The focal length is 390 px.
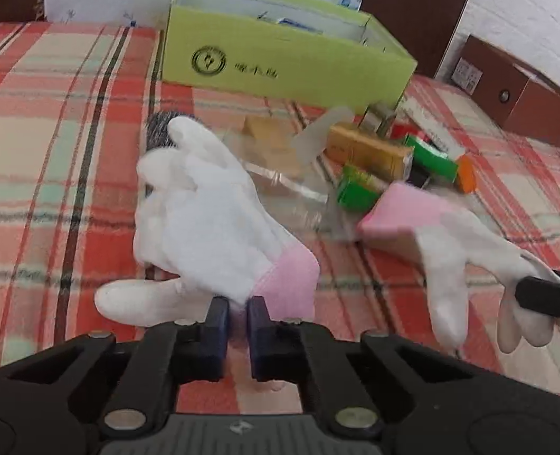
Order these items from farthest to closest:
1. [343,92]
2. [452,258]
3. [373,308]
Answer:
[343,92]
[373,308]
[452,258]

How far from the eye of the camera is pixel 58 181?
0.249 metres

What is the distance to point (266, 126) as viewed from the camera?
0.332 m

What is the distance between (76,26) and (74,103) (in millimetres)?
218

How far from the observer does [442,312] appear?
0.681ft

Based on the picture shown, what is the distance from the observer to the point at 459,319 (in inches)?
8.11

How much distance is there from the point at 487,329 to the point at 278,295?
0.217m

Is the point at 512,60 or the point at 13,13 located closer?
the point at 13,13

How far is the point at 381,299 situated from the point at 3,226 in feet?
0.848

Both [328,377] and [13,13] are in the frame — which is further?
[13,13]

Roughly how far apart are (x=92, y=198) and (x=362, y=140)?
231 mm

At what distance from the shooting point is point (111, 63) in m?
0.378

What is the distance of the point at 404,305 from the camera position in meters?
0.267

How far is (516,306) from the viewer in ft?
0.655

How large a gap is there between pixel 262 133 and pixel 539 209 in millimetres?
404

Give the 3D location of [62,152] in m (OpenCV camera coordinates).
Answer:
(-0.168, -0.057, 0.268)

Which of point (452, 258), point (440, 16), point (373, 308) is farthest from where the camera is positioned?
point (440, 16)

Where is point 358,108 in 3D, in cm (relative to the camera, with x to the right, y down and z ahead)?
(9.4, -13.7, 44.0)

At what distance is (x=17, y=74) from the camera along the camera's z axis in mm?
319

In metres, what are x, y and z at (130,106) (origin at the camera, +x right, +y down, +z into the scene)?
(-0.138, -0.112, 0.334)

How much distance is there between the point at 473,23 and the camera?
0.633 meters

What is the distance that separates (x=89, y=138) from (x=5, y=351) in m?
0.191

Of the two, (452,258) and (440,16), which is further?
(440,16)
